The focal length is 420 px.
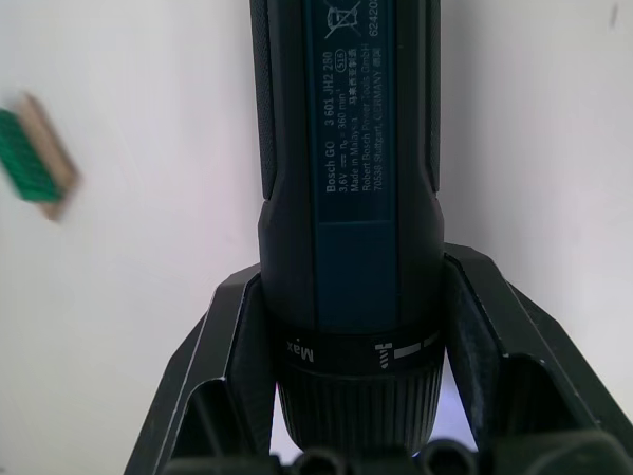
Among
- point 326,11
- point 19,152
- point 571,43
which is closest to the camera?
point 326,11

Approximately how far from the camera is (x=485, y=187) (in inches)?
4.32

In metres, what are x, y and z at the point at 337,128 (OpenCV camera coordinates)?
(0.003, -0.017, 0.065)

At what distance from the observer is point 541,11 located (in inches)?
3.97

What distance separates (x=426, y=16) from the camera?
0.215 feet

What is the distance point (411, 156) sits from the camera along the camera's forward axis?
0.221ft

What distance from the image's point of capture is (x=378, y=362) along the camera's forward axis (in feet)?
0.244

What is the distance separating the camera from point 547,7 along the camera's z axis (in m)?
0.100

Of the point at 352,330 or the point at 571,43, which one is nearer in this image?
the point at 352,330

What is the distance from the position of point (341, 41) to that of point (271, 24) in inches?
0.51

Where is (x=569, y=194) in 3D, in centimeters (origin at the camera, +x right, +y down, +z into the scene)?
(6.5, -1.1, 10.4)

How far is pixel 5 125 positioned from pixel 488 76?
0.182 m

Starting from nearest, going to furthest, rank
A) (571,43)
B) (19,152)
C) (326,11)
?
(326,11) → (571,43) → (19,152)

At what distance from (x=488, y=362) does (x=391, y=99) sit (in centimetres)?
4.4

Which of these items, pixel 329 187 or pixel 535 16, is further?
pixel 535 16

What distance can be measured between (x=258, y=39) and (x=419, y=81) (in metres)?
0.028

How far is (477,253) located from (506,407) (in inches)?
1.14

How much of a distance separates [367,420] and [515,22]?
101 mm

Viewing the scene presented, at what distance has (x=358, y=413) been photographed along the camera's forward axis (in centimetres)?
7.8

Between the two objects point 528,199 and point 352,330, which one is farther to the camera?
point 528,199

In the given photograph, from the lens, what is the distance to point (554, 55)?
0.332ft

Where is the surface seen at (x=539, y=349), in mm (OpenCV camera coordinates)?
(33, 17, 61)

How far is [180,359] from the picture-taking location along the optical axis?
0.067m
